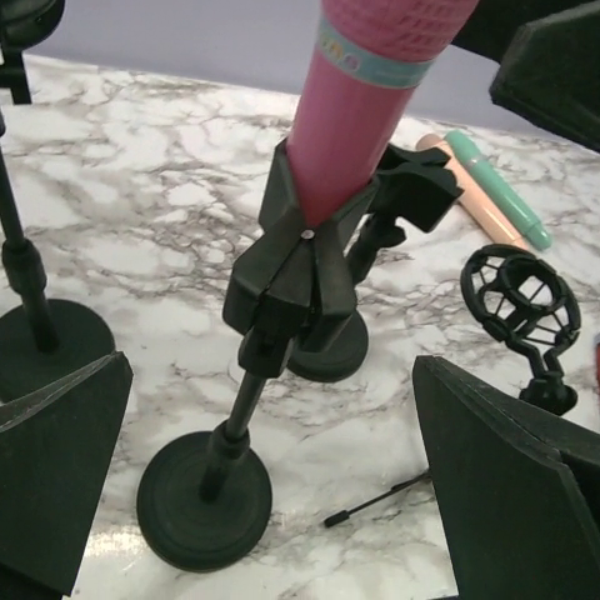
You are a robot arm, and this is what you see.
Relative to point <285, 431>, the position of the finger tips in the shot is higher.
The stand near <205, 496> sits 0.28m from the gripper's fingertips.
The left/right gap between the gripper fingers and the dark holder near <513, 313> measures 0.16m to the right.
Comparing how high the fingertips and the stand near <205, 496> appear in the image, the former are higher.
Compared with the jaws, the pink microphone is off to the right.
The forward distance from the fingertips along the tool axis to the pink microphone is 0.06m.
